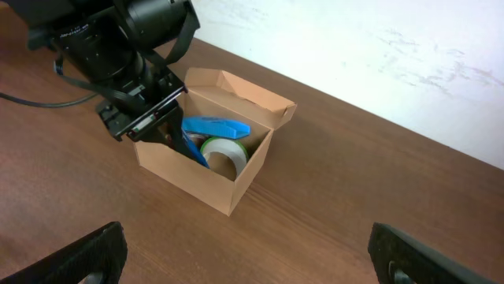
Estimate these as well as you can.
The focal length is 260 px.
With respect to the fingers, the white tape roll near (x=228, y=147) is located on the left.
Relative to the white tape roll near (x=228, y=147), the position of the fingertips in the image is lower.
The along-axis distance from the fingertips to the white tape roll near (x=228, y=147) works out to 34.1 centimetres.
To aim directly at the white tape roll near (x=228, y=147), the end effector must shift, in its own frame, down.
